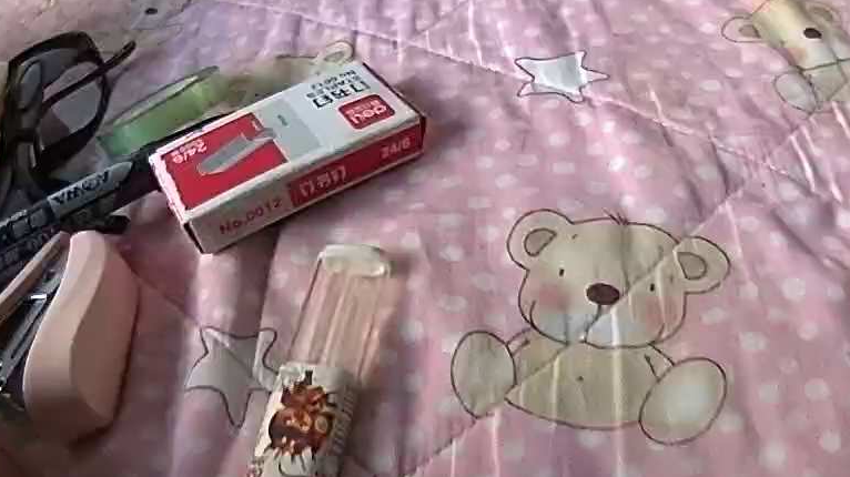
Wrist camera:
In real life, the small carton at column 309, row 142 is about 0.073 metres long.
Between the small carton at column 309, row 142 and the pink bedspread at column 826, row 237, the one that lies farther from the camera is the small carton.
